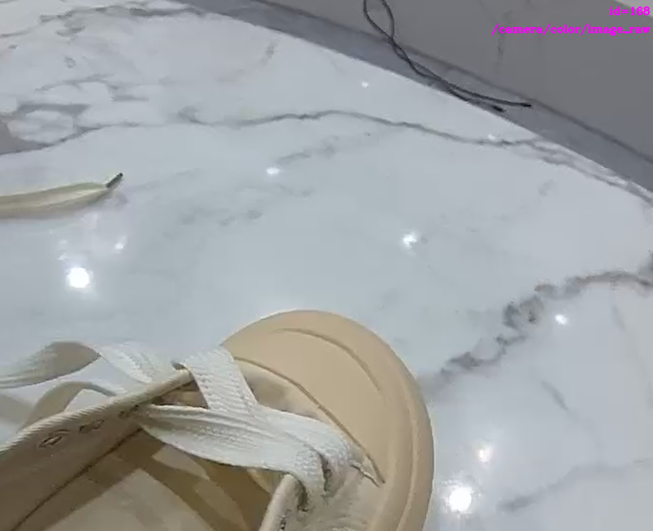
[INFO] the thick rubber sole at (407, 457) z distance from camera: 234 mm
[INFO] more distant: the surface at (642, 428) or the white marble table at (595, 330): the white marble table at (595, 330)
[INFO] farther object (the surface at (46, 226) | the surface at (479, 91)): the surface at (479, 91)
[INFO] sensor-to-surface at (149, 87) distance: 513 mm
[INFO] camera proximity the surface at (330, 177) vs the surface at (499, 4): the surface at (330, 177)
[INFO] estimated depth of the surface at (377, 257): 395 mm
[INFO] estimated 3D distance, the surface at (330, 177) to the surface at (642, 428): 237 mm
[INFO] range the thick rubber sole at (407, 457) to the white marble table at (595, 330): 193 mm
